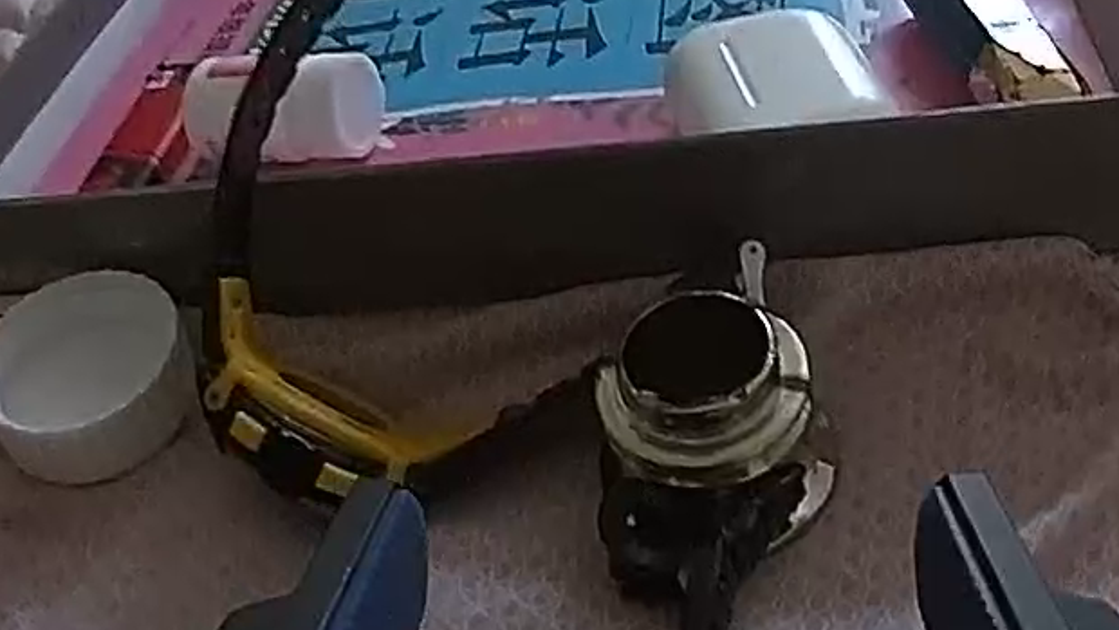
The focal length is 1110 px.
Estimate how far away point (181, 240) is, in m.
0.226
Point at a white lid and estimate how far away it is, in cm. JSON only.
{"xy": [87, 379], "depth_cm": 20.8}
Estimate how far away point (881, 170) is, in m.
0.205
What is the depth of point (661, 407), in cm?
17.5
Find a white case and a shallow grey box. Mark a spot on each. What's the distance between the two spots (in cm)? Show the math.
White case: pixel (773, 69), depth ≈ 23.1 cm
Shallow grey box: pixel (619, 240), depth ≈ 21.9 cm
Gap across the image ≈ 4.8 cm
Depth gap = 23.1 - 21.9 = 1.2 cm
Straight-line distance = √(gap across the image² + depth gap²) = √(4.8² + 1.2²) = 4.9 cm
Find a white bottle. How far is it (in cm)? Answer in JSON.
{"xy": [331, 105], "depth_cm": 25.2}
